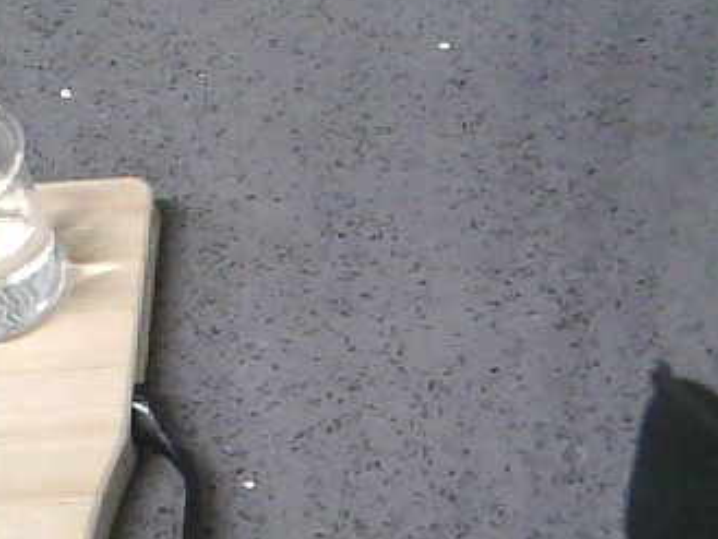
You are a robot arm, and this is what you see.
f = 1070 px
If the goal is clearance from the black handle at pixel <151, 437>, is the correct sideways move for the gripper right or left?
Answer: right
If we drive the gripper forward 10 inches, do the fingertips go past the point where they'd be even with the black handle at pixel <151, 437>?
Answer: yes
